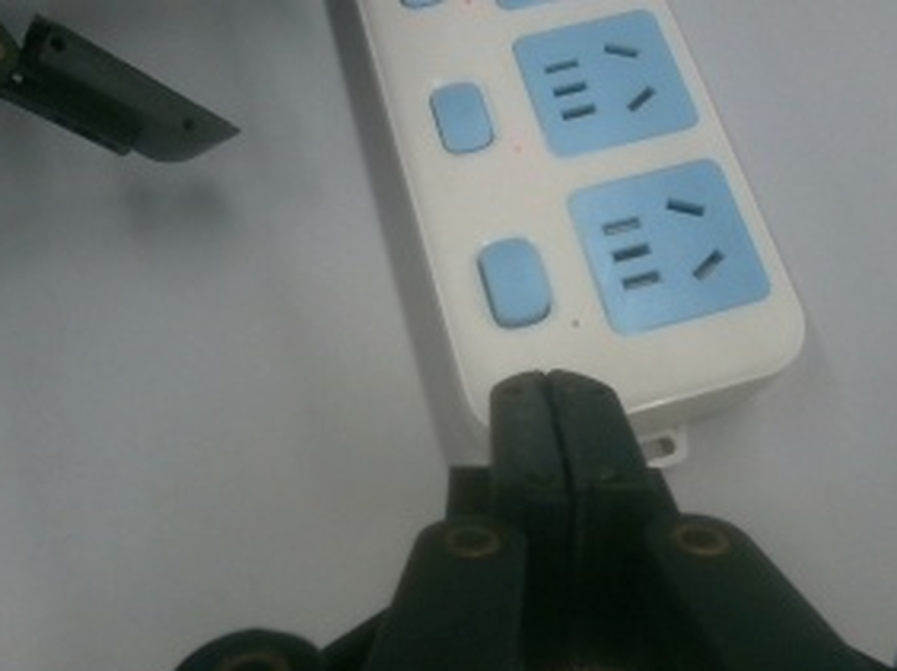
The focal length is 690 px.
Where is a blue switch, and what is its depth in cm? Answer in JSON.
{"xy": [513, 271], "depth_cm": 14.2}
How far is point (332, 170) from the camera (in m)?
0.18
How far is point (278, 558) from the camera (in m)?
0.16
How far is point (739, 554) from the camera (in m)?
0.07
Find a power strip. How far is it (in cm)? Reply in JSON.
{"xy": [586, 262], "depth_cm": 14.4}
